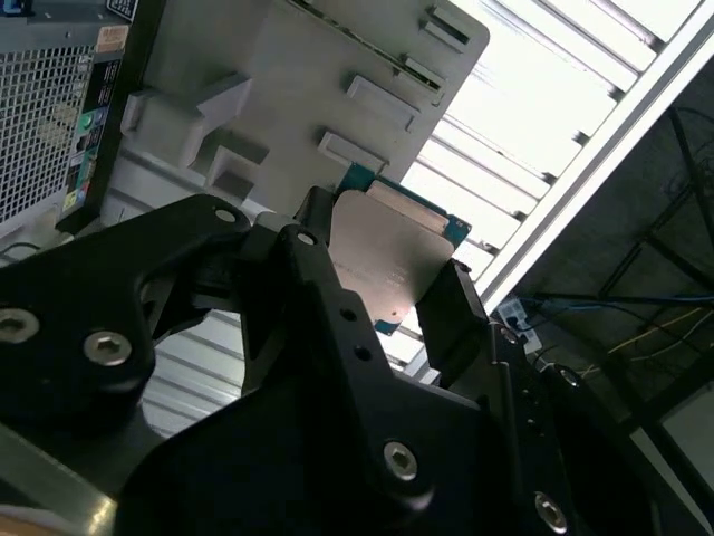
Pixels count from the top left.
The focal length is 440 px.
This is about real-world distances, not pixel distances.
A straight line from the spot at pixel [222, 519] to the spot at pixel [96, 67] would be 33.1 cm long.
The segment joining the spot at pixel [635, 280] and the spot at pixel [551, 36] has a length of 127.0 cm.
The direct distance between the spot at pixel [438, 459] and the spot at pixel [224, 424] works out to 3.5 cm.
